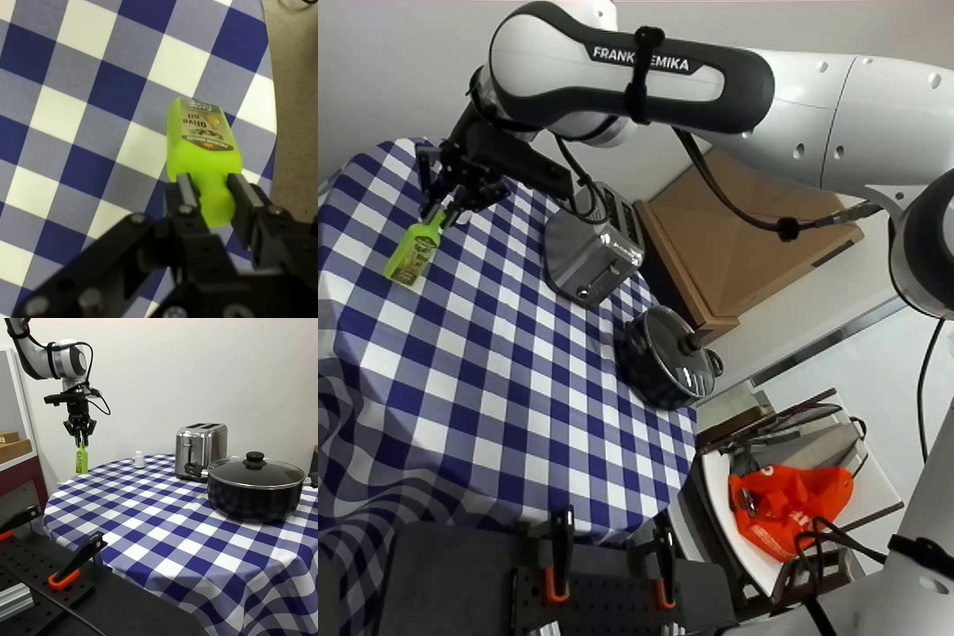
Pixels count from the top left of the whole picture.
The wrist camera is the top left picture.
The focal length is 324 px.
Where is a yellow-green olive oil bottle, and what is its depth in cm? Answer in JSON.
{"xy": [204, 154], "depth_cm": 16.9}
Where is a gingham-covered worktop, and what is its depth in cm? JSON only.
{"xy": [43, 110], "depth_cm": 29.8}
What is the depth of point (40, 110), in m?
0.30
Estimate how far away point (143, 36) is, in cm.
27.9
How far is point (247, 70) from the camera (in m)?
0.28
